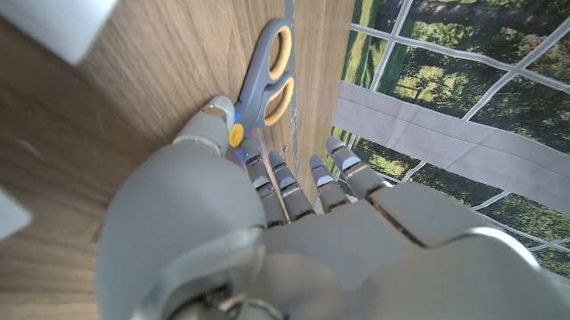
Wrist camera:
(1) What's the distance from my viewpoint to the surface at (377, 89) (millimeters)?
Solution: About 478 mm.
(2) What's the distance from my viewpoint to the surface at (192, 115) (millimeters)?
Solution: About 126 mm.
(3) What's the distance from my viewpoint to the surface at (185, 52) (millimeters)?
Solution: About 108 mm.
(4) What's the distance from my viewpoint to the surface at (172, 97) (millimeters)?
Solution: About 109 mm.
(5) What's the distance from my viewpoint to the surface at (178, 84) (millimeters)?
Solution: About 111 mm.
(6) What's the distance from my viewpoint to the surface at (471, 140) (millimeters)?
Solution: About 456 mm.
